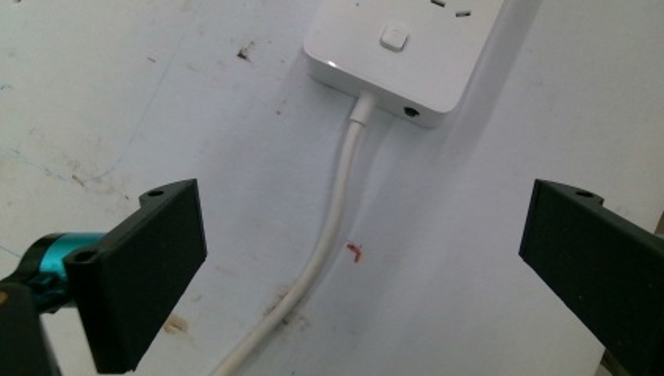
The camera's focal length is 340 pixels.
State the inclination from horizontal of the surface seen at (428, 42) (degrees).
1 deg
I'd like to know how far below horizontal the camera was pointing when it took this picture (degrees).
84 deg
